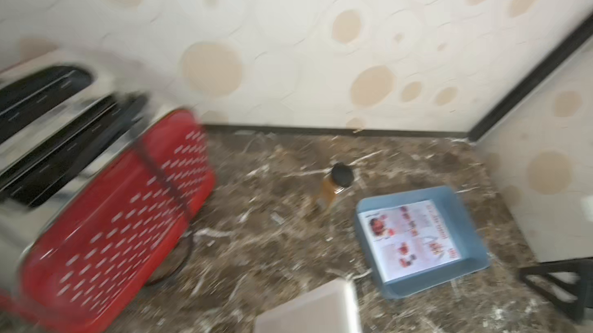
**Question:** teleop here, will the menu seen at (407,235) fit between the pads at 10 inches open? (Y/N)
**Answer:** Y.

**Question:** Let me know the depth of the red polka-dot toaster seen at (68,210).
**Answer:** About 9.1 inches.

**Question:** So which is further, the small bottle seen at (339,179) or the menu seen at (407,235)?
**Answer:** The menu.

